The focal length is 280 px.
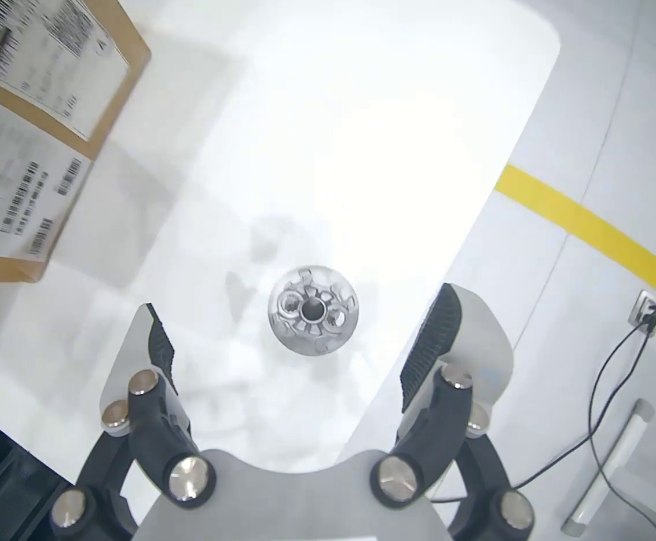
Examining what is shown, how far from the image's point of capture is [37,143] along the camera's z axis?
17.0 centimetres

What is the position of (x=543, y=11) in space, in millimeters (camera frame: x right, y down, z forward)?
(739, -883, 918)

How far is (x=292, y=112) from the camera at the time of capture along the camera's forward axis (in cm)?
23.8

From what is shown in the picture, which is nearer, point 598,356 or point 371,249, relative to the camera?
point 371,249

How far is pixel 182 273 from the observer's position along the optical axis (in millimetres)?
228

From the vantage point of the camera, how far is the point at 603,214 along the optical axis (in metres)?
0.877

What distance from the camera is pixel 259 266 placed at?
23.1cm

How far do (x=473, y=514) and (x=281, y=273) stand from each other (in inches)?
7.49

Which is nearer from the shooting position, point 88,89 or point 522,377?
point 88,89

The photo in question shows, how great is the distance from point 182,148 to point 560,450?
3.869ft

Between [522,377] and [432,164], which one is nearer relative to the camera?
[432,164]

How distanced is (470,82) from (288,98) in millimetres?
160

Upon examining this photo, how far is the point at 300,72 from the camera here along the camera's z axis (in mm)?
241

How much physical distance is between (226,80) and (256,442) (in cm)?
31.0

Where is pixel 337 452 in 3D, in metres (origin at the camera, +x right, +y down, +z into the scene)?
(0.007, 0.150, 0.226)

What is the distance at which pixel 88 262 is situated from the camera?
0.226 meters

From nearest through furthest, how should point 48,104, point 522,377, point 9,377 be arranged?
point 48,104 → point 9,377 → point 522,377

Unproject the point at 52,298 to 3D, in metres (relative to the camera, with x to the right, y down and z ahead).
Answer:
(-0.242, 0.026, 0.222)

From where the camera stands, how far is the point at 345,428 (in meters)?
0.227

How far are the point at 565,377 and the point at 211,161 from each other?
1.067m

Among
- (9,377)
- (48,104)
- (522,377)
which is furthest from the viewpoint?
(522,377)

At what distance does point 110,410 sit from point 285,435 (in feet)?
0.613

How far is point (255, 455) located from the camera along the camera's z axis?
0.737ft
